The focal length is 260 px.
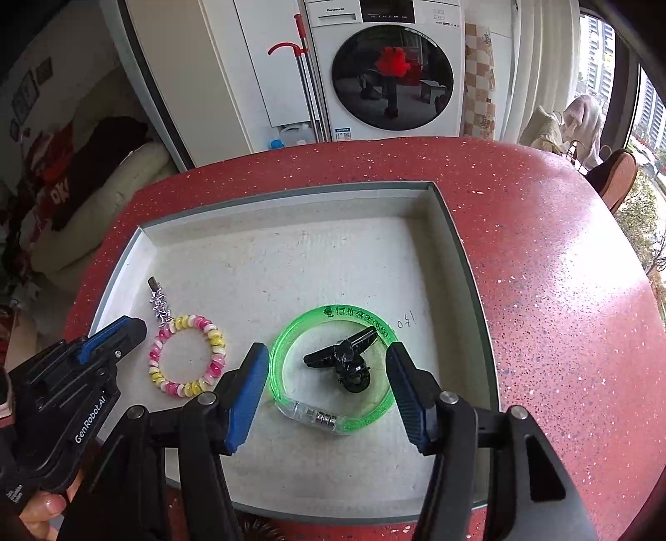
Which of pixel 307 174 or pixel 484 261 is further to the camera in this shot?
pixel 307 174

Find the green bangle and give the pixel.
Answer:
(291, 333)

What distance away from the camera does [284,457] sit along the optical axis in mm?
119

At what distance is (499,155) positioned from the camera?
0.806 feet

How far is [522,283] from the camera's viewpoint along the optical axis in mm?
154

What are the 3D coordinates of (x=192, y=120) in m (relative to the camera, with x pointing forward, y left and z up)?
(0.677, 0.471, 0.578)

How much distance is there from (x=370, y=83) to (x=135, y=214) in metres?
0.95

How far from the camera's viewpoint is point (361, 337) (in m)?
0.14

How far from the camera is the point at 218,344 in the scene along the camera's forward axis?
15.6cm

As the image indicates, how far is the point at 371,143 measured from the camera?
0.29 meters

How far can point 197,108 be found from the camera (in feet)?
2.10

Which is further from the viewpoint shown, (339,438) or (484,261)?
(484,261)

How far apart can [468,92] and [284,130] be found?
869 mm

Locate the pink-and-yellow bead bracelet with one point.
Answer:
[187, 356]

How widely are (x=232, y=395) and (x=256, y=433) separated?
0.235 feet

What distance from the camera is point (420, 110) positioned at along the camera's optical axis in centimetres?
84.2

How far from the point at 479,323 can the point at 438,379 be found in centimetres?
4.1

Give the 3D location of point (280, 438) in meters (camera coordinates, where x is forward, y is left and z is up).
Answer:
(0.125, 0.026, -0.088)

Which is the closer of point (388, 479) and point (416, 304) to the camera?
point (388, 479)
